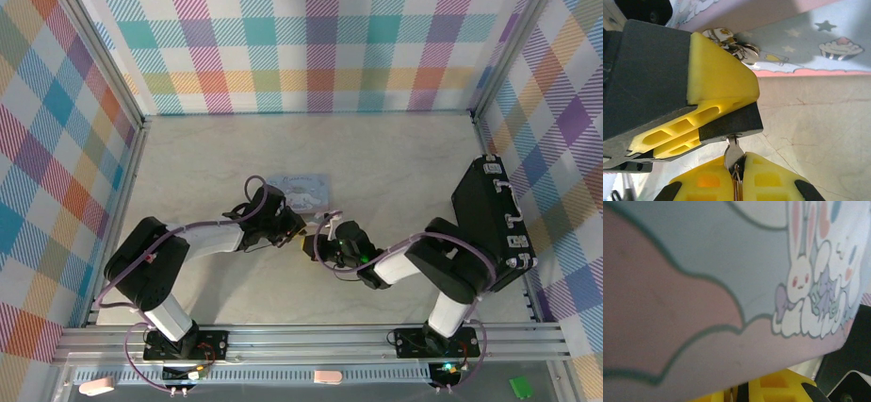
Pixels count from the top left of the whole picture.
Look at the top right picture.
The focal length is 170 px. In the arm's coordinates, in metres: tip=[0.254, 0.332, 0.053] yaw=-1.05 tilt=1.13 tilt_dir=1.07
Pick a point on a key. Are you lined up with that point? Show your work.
Key: at (733, 153)
Spot straight below the gripper: (737, 163)
Offset right in the picture ≈ 0.010 m, after correcting for the viewing angle (in raw pixels, the point is left of the landing spot)
Offset up in the picture ≈ 0.003 m
Picture right, in the arm's axes = (cos(yaw), sin(yaw)) = (cos(-1.05), sin(-1.05)) = (0.498, -0.867)
Picture up, in the arm's axes = (-sin(yaw), cos(yaw)) = (0.867, 0.498)
Move = offset right * picture right + offset up * picture up = 0.010 * (0.498, -0.867) + 0.003 * (0.867, 0.498) = (0.008, -0.007) m
New position = tip + move = (0.254, 0.332) + (0.008, -0.007) = (0.262, 0.325) m
Distance to move = sqrt(0.008^2 + (-0.007)^2) = 0.011 m
Lined up (within 0.02 m)? 0.011 < 0.02, so yes
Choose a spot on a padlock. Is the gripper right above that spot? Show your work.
Padlock: at (741, 121)
Spot straight below the gripper: (737, 163)
Offset right in the picture ≈ 0.018 m
Offset up in the picture ≈ 0.017 m
Picture right, in the arm's axes = (cos(yaw), sin(yaw)) = (cos(-1.05), sin(-1.05)) = (0.498, -0.867)
Picture up, in the arm's axes = (-sin(yaw), cos(yaw)) = (0.867, 0.498)
Move = offset right * picture right + offset up * picture up = 0.018 * (0.498, -0.867) + 0.017 * (0.867, 0.498) = (0.024, -0.007) m
New position = tip + move = (0.254, 0.332) + (0.024, -0.007) = (0.278, 0.325) m
Distance to move = sqrt(0.024^2 + (-0.007)^2) = 0.025 m
Lined up (within 0.02 m)? 0.025 >= 0.02, so no
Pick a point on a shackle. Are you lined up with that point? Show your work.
Shackle: at (728, 40)
Spot straight below the gripper: (737, 163)
Offset right in the picture ≈ 0.019 m, after correcting for the viewing angle (in raw pixels, the point is left of the landing spot)
Offset up in the picture ≈ 0.062 m
Picture right, in the arm's axes = (cos(yaw), sin(yaw)) = (cos(-1.05), sin(-1.05)) = (0.498, -0.867)
Picture up, in the arm's axes = (-sin(yaw), cos(yaw)) = (0.867, 0.498)
Move = offset right * picture right + offset up * picture up = 0.019 * (0.498, -0.867) + 0.062 * (0.867, 0.498) = (0.063, 0.014) m
New position = tip + move = (0.254, 0.332) + (0.063, 0.014) = (0.317, 0.346) m
Distance to move = sqrt(0.063^2 + 0.014^2) = 0.065 m
Lined up (within 0.02 m)? 0.065 >= 0.02, so no
